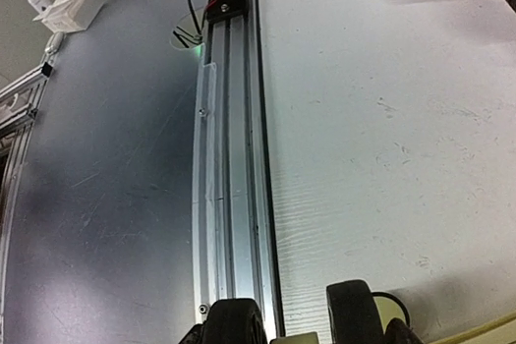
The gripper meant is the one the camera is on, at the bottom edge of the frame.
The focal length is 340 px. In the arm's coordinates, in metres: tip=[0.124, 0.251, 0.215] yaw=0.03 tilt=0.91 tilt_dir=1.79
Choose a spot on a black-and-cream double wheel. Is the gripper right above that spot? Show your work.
Black-and-cream double wheel: pixel (354, 330)
Where the gripper would land: (297, 338)
Error right in the image ≈ 0.018 m
Error up in the image ≈ 0.002 m
Image right, in the arm's axes = (cos(yaw), sin(yaw)) = (cos(0.03), sin(0.03)) = (1.000, 0.030)
Image up, in the arm's axes = (-sin(yaw), cos(yaw)) = (-0.030, 1.000)
Move = error right × image right + error up × image up = 0.018 × (1.000, 0.030) + 0.002 × (-0.030, 1.000) = (0.018, 0.003) m
New position = tip + move = (0.124, 0.251) + (0.018, 0.003) = (0.142, 0.254) m
Distance to move = √(0.018² + 0.003²) = 0.018 m
Lined up (within 0.02 m)? 0.018 < 0.02, so yes
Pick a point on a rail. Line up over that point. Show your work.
Rail: pixel (229, 157)
Where the gripper would land: (297, 338)
Error right in the image ≈ -0.132 m
Error up in the image ≈ 0.185 m
Image right, in the arm's axes = (cos(yaw), sin(yaw)) = (cos(0.03), sin(0.03)) = (1.000, 0.030)
Image up, in the arm's axes = (-sin(yaw), cos(yaw)) = (-0.030, 1.000)
Move = error right × image right + error up × image up = -0.132 × (1.000, 0.030) + 0.185 × (-0.030, 1.000) = (-0.138, 0.181) m
New position = tip + move = (0.124, 0.251) + (-0.138, 0.181) = (-0.014, 0.432) m
Distance to move = √((-0.138)² + 0.181²) = 0.228 m
Already lined up (within 0.02 m)? 0.228 ≥ 0.02, so no
